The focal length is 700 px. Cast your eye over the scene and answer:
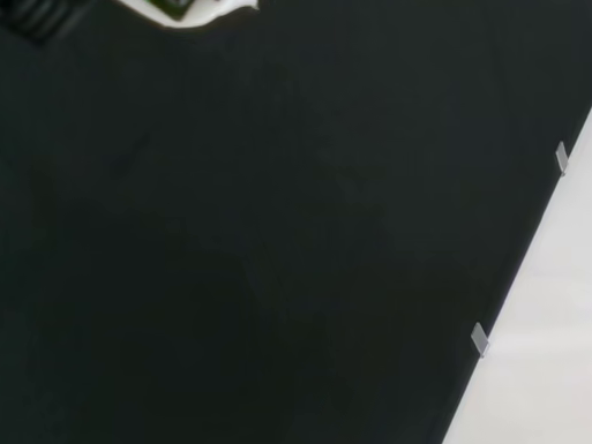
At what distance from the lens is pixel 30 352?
357 millimetres

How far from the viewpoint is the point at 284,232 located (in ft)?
1.62

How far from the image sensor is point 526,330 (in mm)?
783

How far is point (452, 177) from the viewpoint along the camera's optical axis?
68.0 centimetres

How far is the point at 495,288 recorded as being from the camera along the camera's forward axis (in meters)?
0.80

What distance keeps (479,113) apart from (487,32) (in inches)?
3.09

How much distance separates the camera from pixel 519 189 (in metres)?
0.81

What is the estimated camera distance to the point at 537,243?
0.85 metres

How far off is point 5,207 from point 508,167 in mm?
580

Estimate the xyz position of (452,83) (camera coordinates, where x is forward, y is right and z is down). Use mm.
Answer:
(650, 146, -129)

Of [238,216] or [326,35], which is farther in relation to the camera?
[326,35]

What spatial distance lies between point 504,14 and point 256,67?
0.37m

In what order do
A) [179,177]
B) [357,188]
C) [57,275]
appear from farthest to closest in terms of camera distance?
[357,188] → [179,177] → [57,275]

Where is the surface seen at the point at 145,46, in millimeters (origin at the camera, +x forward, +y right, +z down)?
(380, -80, -94)

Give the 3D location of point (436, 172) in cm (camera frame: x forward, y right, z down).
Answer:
(65.2, 13.1, -4.6)

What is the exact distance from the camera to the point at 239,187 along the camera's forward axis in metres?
0.45

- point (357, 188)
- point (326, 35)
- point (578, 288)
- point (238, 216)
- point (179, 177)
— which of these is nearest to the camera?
point (179, 177)

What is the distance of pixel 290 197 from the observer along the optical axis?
1.619ft

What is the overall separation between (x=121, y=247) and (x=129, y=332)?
0.05m

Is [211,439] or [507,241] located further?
[507,241]

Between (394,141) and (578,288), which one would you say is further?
(578,288)

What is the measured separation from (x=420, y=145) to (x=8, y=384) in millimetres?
397

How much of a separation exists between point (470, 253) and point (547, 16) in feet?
0.96
